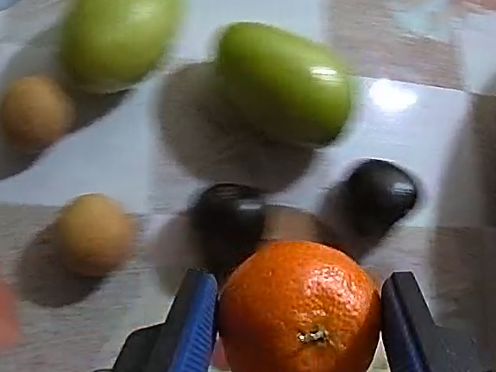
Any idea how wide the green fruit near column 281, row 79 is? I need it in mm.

Just about 48 millimetres.

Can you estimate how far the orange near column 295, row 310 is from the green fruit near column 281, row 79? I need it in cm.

Roughly 8.4 centimetres.

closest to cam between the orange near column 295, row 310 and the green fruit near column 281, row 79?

It's the orange.

